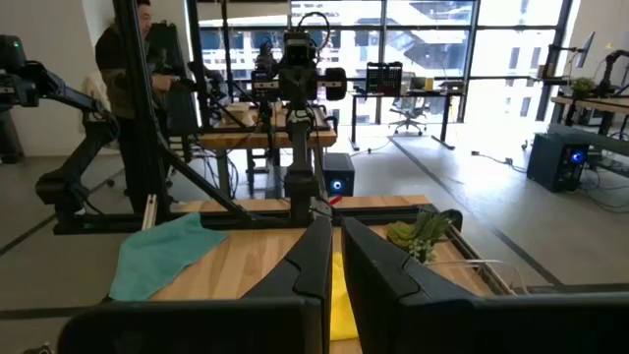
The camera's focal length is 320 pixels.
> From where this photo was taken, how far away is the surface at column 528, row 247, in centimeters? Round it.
230 cm
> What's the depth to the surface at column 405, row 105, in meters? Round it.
4.55 m
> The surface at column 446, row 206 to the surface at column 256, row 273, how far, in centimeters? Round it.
260 cm
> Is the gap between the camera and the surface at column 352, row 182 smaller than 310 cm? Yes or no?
Yes
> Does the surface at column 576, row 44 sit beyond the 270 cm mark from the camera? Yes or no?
Yes
